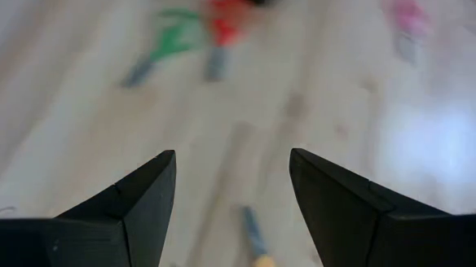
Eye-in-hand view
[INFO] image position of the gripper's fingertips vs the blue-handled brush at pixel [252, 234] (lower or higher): higher
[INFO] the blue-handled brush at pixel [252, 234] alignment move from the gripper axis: right: 3 cm / down: 14 cm
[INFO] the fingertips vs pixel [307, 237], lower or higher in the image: higher
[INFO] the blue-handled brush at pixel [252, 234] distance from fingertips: 18 cm
